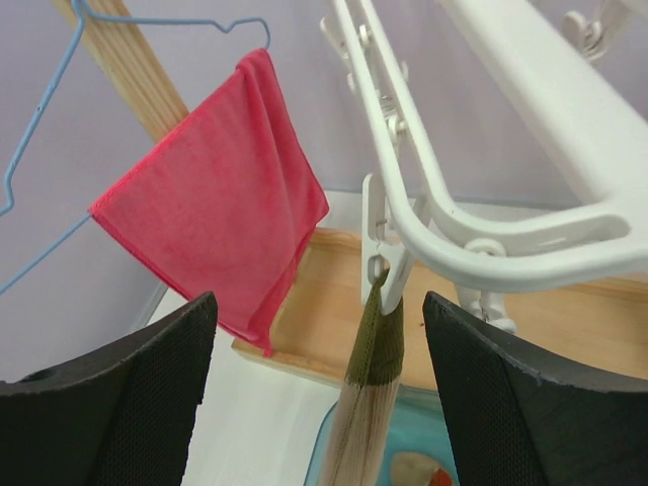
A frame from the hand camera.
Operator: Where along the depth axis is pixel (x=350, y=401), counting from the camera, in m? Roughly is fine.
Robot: Roughly 0.17 m
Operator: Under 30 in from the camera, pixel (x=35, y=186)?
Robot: Yes
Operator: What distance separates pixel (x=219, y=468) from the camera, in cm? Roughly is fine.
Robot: Roughly 54 cm
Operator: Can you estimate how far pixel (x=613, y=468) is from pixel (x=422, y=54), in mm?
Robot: Roughly 569 mm
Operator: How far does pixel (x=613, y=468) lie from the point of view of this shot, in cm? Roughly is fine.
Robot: Roughly 6 cm
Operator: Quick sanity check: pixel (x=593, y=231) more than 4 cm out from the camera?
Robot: Yes
